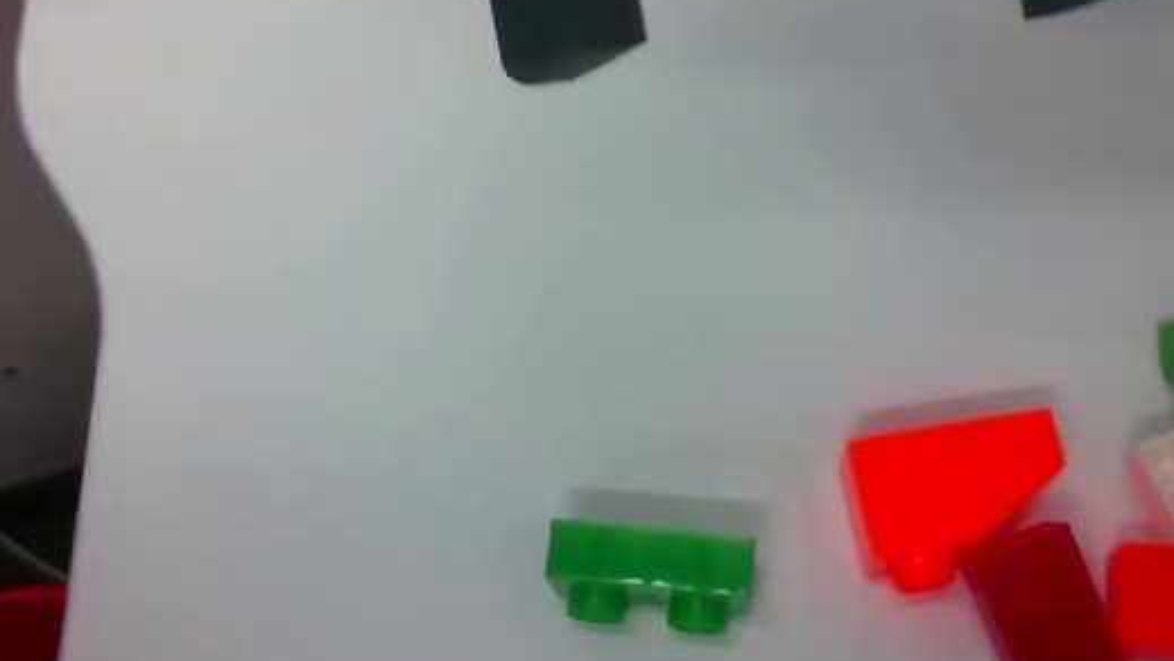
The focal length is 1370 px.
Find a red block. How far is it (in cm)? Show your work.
Pixel: (1170, 591)
Edges: (1166, 660), (1173, 547)
Apparent span = sqrt((1173 - 1166)**2 + (660 - 547)**2) = 113 px
Physical span ~ 1.7 cm
Depth = focal length * physical span / apparent span = 1370 * 1.7 / 113 = 20.6 cm
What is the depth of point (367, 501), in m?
0.230
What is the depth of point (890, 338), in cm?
23.3
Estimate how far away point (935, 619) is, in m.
0.215
